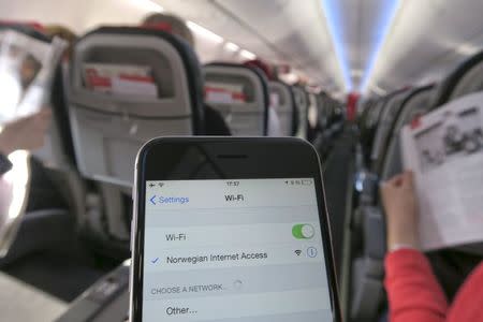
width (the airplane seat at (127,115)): 47cm
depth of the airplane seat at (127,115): 174cm
